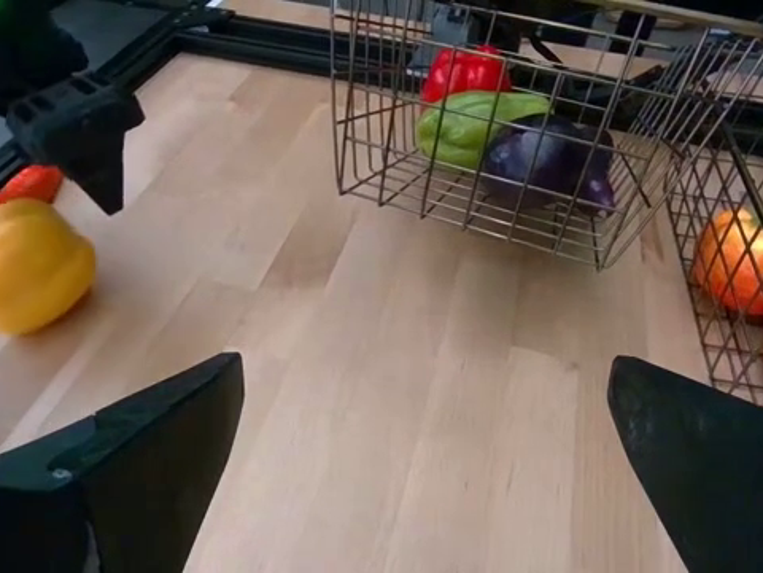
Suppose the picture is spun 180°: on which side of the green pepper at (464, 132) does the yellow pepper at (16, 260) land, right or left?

Right

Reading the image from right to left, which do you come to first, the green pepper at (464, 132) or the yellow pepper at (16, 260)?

The green pepper

